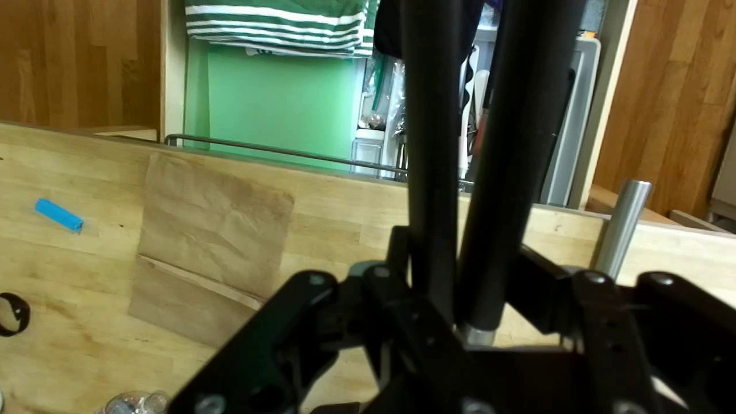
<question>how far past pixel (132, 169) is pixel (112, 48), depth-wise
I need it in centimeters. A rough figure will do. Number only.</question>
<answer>99</answer>
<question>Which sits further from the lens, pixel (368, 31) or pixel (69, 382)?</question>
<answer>pixel (368, 31)</answer>
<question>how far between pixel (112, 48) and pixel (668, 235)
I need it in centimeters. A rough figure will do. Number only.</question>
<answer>169</answer>
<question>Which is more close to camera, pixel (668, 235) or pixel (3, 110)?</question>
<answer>pixel (668, 235)</answer>
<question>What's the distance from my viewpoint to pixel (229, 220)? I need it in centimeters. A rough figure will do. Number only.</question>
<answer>47</answer>
